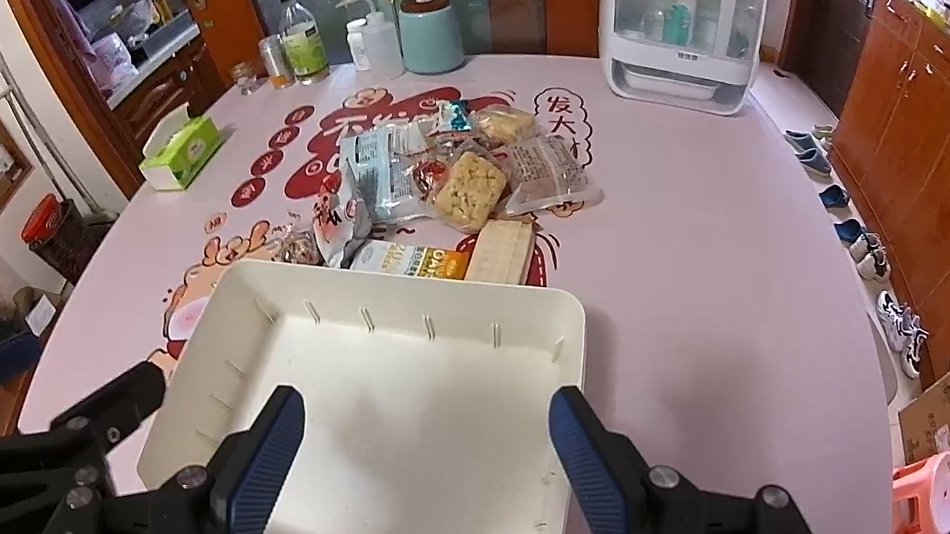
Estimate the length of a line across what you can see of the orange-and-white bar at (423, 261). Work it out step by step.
Real size ≈ 11.4 cm
Edges: (357, 254), (466, 266)
Apparent size = √((466 − 357)² + (266 − 254)²) = 110 px
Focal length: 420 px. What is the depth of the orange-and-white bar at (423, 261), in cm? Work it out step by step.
Distance = focal length × real size / apparent size = 420 × 11.4 / 110 = 43.5 cm
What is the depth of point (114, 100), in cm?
110.6
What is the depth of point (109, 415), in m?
0.10
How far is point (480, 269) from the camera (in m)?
0.41
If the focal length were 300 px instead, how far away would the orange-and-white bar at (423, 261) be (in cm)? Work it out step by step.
Distance = focal length × real size / apparent size = 300 × 11.4 / 110 = 31.1 cm
